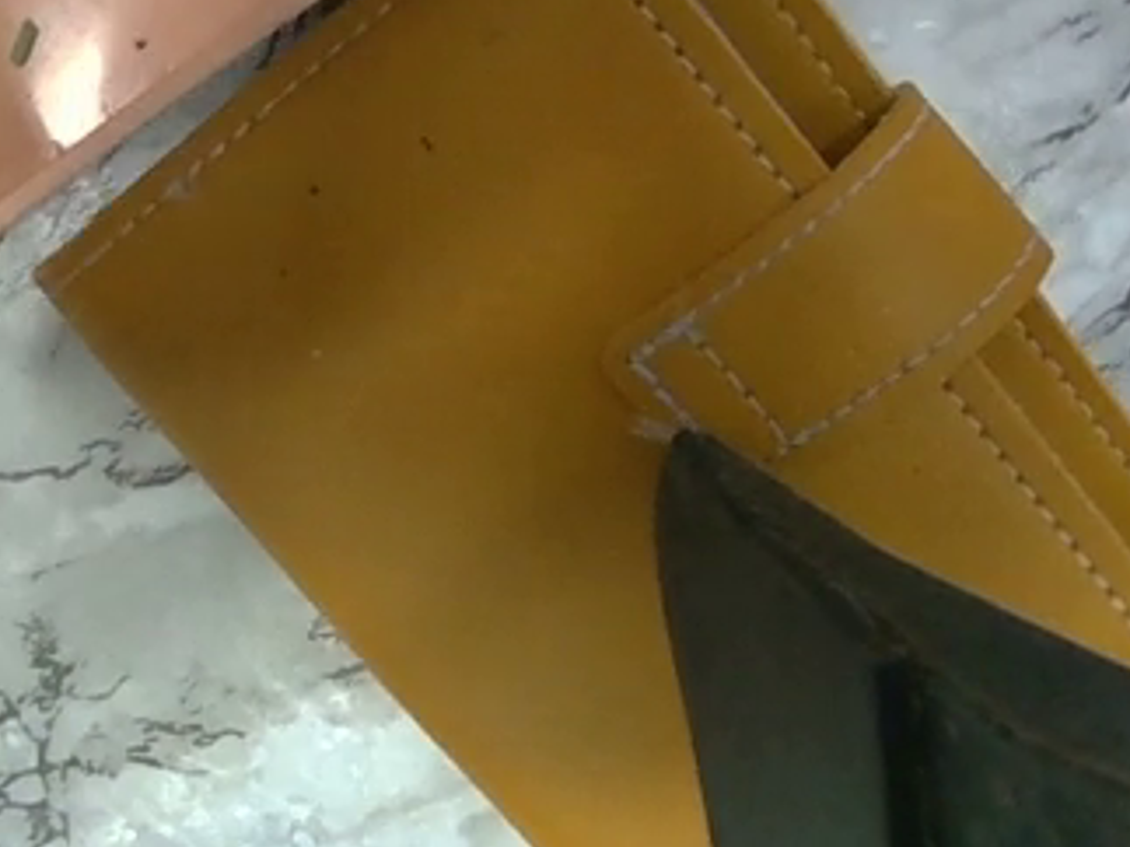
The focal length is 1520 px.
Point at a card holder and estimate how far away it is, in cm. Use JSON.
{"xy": [568, 222], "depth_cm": 13.9}
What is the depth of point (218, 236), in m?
0.144
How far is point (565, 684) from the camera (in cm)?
15.3
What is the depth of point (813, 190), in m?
0.135
